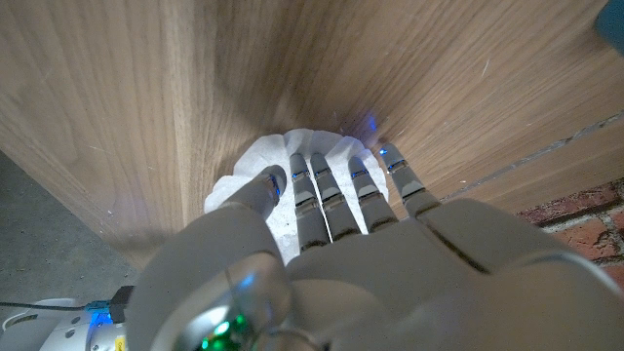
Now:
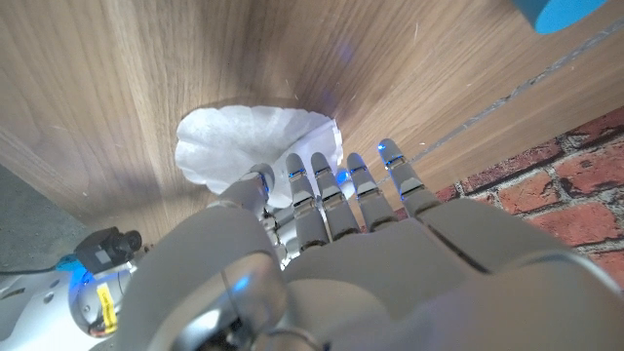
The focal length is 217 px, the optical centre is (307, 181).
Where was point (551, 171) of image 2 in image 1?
[606, 219]
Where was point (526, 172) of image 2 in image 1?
[574, 217]
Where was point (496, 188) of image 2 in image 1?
hidden
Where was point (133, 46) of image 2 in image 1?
[184, 72]
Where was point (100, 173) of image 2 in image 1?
[129, 193]
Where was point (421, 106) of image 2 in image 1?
[471, 144]
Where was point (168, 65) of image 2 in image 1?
[216, 92]
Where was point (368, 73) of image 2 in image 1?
[422, 108]
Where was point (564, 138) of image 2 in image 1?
[620, 184]
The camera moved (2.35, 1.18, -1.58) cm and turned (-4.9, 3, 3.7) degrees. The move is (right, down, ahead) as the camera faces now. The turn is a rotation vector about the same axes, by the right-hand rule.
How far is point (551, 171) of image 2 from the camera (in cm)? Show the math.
In image 1: (606, 219)
Lens distortion: small
With the camera's turn undone = (606, 219) rotated by (4.9, -3, -3.7) degrees = (574, 181)
Disparity in x = 574 − 551 = 23 px
Pixels from centre = 574 − 307 = 267 px
Depth = (focal length × move right − pixels from centre × move ahead) ÷ disparity = (217 × 2.35 − 267 × (-1.58)) ÷ 23 = (509.95 − (-421.86)) ÷ 23 = 931.81 ÷ 23 = 40.5 cm
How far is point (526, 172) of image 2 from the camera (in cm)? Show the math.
In image 1: (574, 217)
Lens distortion: small
With the camera's turn undone = (574, 217) rotated by (4.9, -3, -3.7) degrees = (547, 181)
Disparity in x = 547 − 526 = 21 px
Pixels from centre = 547 − 307 = 240 px
Depth = (focal length × move right − pixels from centre × move ahead) ÷ disparity = (217 × 2.35 − 240 × (-1.58)) ÷ 21 = (509.95 − (-379.2)) ÷ 21 = 889.15 ÷ 21 = 42.3 cm
